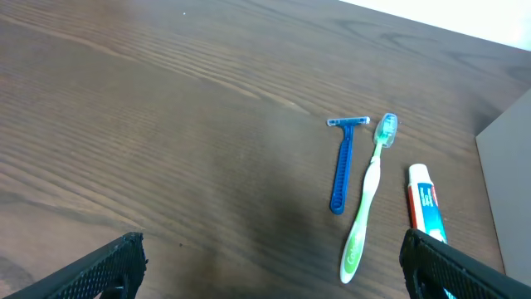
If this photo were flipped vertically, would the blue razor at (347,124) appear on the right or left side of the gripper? Right
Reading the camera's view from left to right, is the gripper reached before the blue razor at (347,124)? Yes
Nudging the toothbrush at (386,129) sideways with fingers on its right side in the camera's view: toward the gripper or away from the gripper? Toward the gripper
